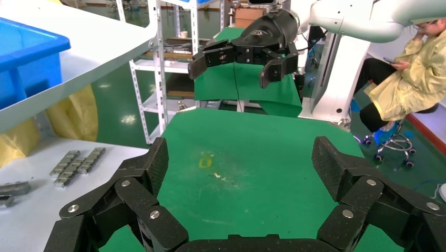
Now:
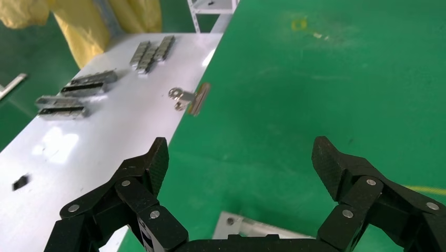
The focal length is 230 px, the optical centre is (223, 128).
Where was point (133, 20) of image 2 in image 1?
[68, 128]
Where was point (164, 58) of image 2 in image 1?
[88, 171]
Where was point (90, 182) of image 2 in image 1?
out of view
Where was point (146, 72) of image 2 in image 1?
[64, 185]
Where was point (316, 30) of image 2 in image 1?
[217, 170]
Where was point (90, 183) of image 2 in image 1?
out of view
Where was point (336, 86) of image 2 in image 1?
[220, 232]
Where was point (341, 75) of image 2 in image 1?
[225, 220]
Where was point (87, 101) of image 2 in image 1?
out of view
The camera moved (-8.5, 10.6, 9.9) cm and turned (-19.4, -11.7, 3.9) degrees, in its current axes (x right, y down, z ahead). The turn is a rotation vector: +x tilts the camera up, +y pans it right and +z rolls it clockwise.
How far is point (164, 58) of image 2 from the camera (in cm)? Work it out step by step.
Same point in image 1: (88, 171)
Lens distortion: small
Corrected for the turn = (88, 171) rotated by (19.4, 11.7, -3.9) degrees = (147, 99)
Shift in y = 99 - 58 = 41 px
Pixels from centre = 99 - 128 = -29 px
Depth = (focal length · move down - pixels from centre · move ahead) / shift = (230 · 10.6 - (-29) · 9.9) / 41 = (2438 - (-287.1)) / 41 = 2725.1 / 41 = 66.5 cm
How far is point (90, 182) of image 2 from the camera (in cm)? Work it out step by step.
Same point in image 1: out of view, so can't triangulate
Depth ≈ 44.1 cm
